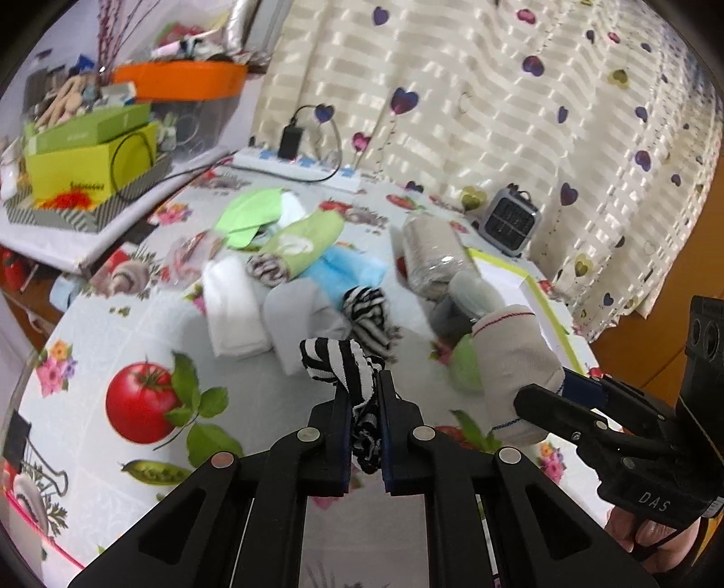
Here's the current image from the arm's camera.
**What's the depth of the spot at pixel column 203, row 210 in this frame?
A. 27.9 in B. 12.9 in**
B

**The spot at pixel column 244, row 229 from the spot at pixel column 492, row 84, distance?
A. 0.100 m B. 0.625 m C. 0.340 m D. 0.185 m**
B

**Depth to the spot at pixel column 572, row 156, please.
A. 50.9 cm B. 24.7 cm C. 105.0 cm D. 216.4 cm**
A

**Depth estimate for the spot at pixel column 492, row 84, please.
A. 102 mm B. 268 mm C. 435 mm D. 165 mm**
C

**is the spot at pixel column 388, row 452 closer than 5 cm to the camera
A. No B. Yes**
A

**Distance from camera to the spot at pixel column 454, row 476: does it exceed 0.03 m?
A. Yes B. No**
A

